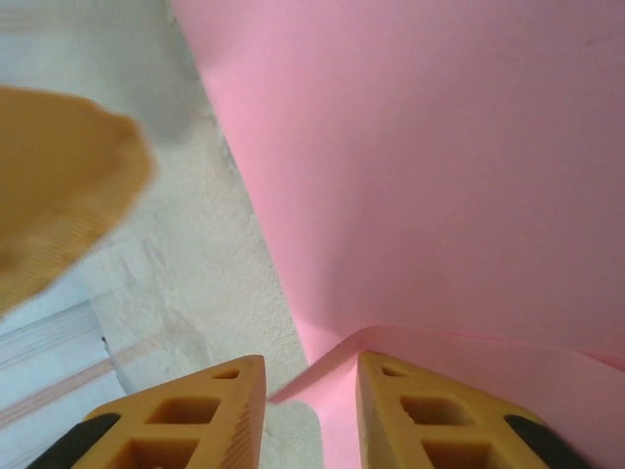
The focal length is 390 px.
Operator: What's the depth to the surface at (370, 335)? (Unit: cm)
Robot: 8.9 cm
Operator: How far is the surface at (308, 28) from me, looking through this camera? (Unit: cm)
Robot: 7.2 cm
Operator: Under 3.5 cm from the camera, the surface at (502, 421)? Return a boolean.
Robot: false
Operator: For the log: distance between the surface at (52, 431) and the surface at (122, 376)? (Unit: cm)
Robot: 15.7 cm
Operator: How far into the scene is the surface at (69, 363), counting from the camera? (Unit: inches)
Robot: 23.6 in
